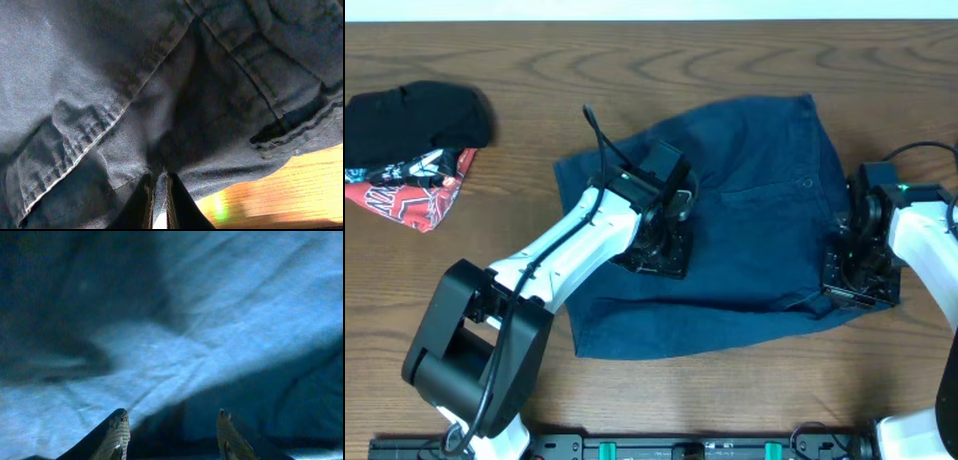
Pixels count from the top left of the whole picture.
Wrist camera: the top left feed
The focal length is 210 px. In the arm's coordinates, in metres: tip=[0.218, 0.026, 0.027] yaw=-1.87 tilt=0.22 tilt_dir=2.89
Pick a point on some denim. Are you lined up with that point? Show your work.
Denim: at (84, 83)
Where the gripper would land: (157, 134)
Gap right in the image ≈ -0.042 m
Gap up in the image ≈ 0.029 m
Image right, in the arm's axes = (cos(yaw), sin(yaw)) = (cos(-1.87), sin(-1.87)) = (-0.295, -0.956)
Image up, in the arm's axes = (-sin(yaw), cos(yaw)) = (0.956, -0.295)
Move = gap right × image right + gap up × image up = -0.042 × (-0.295, -0.956) + 0.029 × (0.956, -0.295) = (0.040, 0.032) m
New position = tip + move = (0.218, 0.026) + (0.040, 0.032) = (0.258, 0.058) m
Distance to move = √(0.040² + 0.032²) = 0.051 m
Lined up (within 0.02 m)? 0.051 ≥ 0.02, so no
